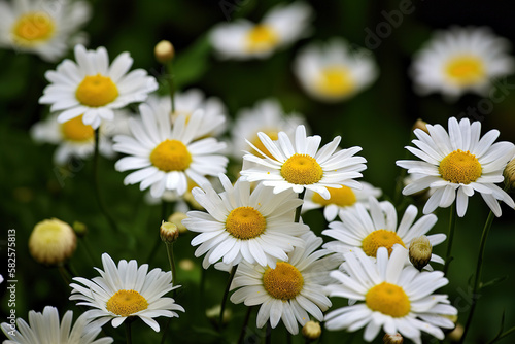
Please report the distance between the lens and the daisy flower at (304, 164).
about 33.9 cm
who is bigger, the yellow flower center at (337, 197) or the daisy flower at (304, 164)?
the daisy flower
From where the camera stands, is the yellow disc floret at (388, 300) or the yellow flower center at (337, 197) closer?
the yellow disc floret
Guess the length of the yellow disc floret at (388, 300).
about 1.6 cm
